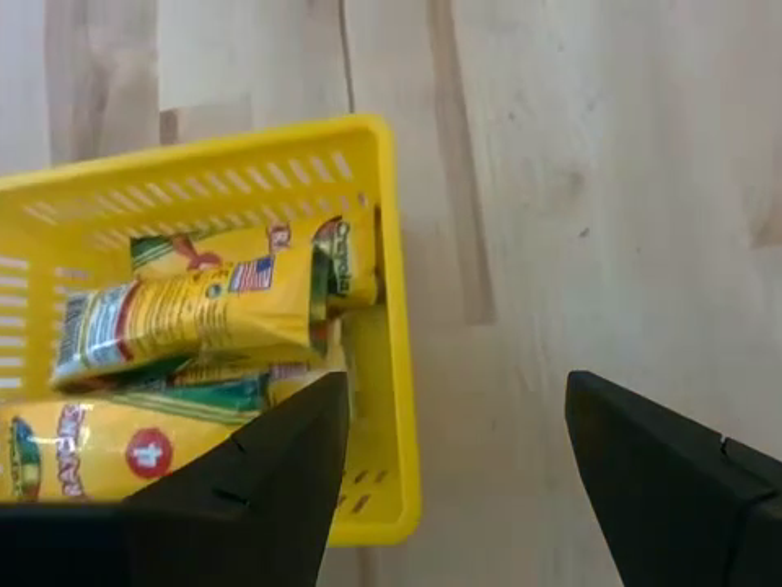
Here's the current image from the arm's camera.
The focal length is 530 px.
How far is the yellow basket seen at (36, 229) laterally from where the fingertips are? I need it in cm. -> 14.4 to the left
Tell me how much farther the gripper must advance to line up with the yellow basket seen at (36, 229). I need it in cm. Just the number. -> 8.7
